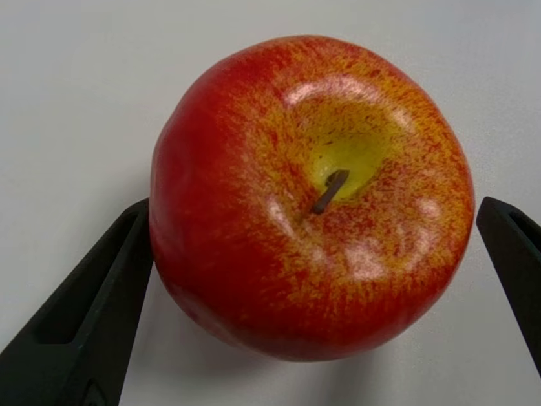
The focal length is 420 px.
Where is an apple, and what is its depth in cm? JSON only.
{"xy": [312, 200], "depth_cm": 8.0}
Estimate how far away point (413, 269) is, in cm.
8.0
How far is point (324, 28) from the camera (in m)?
0.171
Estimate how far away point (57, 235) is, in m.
0.132
